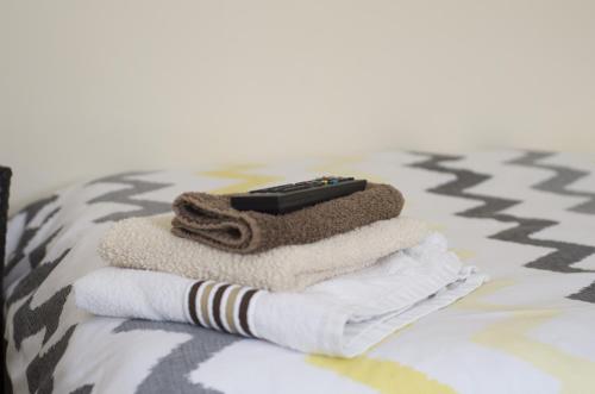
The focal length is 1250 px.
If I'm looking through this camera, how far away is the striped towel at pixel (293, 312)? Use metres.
1.23 metres
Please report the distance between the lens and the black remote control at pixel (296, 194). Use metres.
1.35 metres
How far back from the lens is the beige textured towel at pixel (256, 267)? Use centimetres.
128 centimetres
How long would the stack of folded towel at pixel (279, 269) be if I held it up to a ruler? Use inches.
17 inches
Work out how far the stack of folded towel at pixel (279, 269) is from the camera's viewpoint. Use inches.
50 inches
